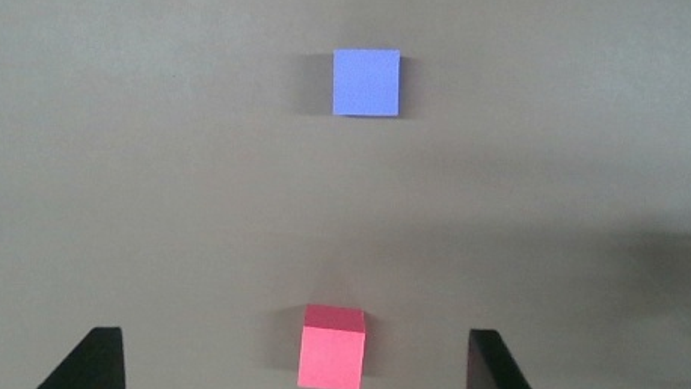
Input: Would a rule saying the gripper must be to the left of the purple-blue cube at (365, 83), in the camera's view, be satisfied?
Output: yes
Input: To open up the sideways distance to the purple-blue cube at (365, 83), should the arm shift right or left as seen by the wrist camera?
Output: left
